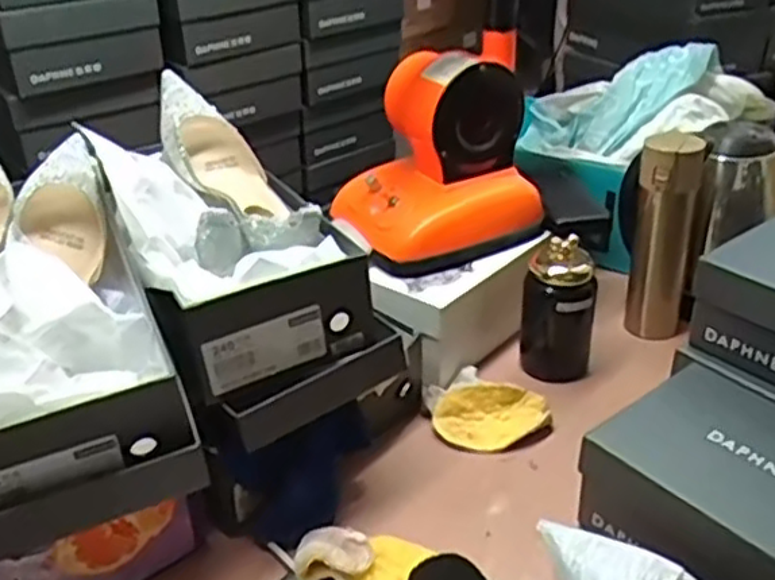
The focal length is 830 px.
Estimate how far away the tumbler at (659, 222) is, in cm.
94.7
